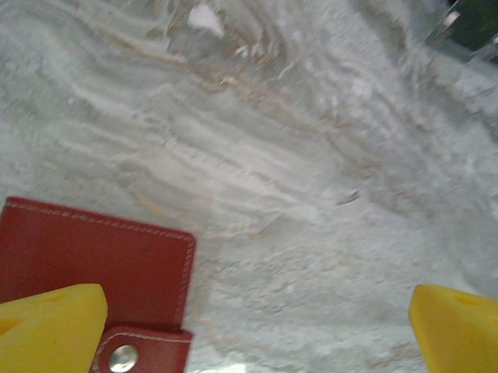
> Please say distance from gripper finger tip until the red wallet. (in centimetres) Number only.
7.8
